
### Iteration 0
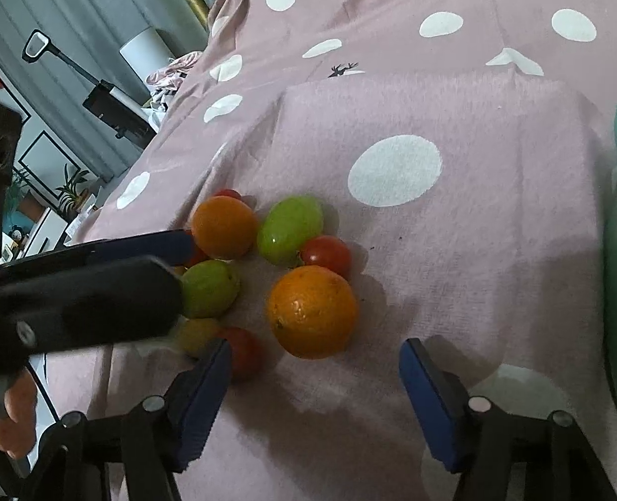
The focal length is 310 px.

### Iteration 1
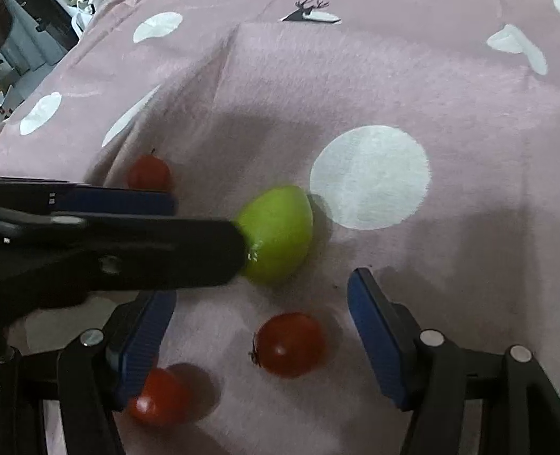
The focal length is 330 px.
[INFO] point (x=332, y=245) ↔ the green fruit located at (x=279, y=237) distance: 36 millimetres
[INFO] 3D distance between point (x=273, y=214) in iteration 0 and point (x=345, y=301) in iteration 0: 79 millimetres
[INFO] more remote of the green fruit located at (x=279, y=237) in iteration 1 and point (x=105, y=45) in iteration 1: Point (x=105, y=45) in iteration 1
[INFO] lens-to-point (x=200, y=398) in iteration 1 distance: 135 millimetres
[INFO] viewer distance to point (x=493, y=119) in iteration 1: 159 millimetres
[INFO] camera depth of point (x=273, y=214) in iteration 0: 181 millimetres
